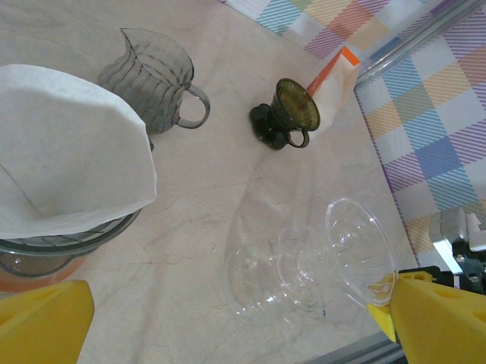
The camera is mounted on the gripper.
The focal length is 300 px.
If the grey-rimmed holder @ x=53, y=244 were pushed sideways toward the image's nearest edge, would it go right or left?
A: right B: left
B

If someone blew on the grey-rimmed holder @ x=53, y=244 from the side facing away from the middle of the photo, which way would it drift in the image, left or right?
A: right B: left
A

